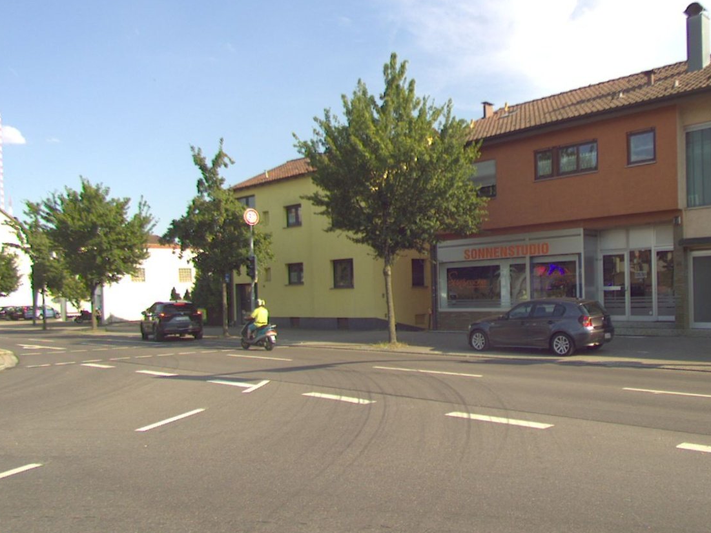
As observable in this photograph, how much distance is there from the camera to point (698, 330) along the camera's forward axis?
58.2 ft

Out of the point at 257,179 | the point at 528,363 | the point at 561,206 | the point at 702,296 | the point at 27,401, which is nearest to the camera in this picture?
the point at 27,401

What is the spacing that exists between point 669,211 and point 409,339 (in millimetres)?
10064

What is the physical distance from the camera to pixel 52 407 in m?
10.4

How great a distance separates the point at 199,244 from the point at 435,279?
1064 cm

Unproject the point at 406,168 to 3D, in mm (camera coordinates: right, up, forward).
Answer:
(1483, 2708, 18462)

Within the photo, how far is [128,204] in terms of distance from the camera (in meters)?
38.0

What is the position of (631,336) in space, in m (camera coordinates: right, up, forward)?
(8.47, -2.07, 18.88)

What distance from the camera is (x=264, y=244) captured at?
2703 cm

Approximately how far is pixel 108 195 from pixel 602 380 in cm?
3201

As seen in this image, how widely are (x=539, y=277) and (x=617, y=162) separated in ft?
15.2

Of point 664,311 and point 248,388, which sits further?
point 664,311

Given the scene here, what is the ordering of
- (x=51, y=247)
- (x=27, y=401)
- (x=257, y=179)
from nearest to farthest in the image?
(x=27, y=401) → (x=257, y=179) → (x=51, y=247)

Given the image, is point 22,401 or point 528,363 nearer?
point 22,401

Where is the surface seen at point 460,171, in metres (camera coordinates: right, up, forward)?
(2.97, 2.60, 18.07)

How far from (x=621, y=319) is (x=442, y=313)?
7045 mm

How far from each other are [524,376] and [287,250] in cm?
2037

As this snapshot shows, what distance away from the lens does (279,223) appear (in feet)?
105

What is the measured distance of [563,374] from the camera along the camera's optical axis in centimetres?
1287

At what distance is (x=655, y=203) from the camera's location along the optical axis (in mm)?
18166

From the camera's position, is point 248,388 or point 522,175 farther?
point 522,175

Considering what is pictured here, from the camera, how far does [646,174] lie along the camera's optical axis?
18.4 metres

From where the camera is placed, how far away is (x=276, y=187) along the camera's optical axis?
3236 cm
